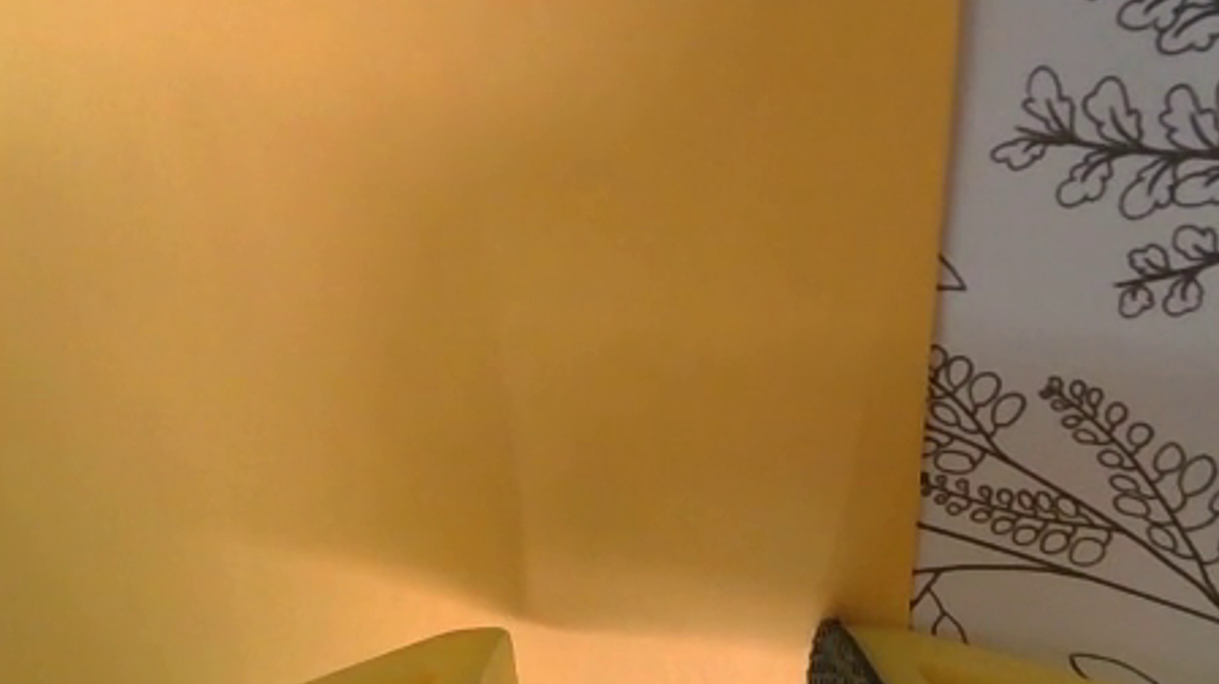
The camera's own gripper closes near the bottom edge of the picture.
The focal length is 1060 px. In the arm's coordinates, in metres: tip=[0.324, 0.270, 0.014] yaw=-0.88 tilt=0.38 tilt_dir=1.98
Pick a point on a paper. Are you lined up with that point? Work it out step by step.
Paper: at (443, 80)
Where the gripper would land: (692, 650)
Error right in the picture ≈ -0.020 m
Error up in the picture ≈ 0.051 m
Picture right, in the arm's axes = (cos(yaw), sin(yaw)) = (cos(-0.88), sin(-0.88)) = (0.637, -0.771)
Picture up, in the arm's axes = (-sin(yaw), cos(yaw)) = (0.771, 0.637)
Move = error right · picture right + error up · picture up = -0.020 · (0.637, -0.771) + 0.051 · (0.771, 0.637) = (0.027, 0.048) m
Target = tip + move = (0.324, 0.270) + (0.027, 0.048) = (0.351, 0.318) m
Length of the move = √(0.027² + 0.048²) = 0.055 m
Lined up (within 0.02 m)? 0.055 ≥ 0.02, so no
